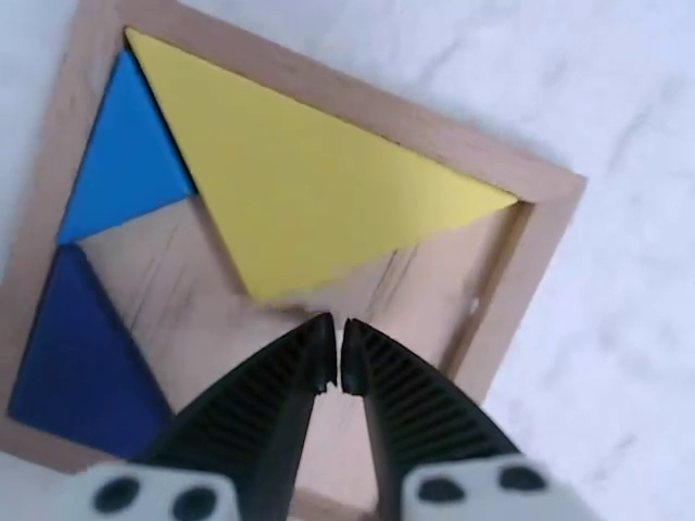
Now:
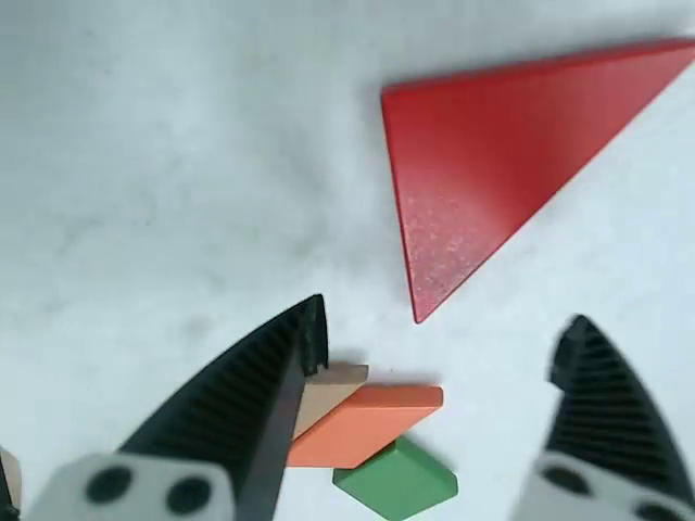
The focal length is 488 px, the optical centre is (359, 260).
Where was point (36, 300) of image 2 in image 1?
out of view
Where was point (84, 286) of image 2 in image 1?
out of view
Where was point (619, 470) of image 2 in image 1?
on the gripper
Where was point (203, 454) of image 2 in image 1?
on the gripper
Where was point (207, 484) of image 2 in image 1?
on the gripper
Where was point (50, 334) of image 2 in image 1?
out of view
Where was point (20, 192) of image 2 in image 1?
out of view
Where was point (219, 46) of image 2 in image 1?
out of view
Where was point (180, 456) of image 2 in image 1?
on the gripper
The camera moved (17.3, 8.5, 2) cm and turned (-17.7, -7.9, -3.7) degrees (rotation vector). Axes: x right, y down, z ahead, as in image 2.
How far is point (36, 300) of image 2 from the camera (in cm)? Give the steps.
Match in image 1: out of view, so can't triangulate
Depth by eye ≈ 16.3 cm
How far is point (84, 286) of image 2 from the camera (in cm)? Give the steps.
Match in image 1: out of view, so can't triangulate
Depth by eye ≈ 15.9 cm
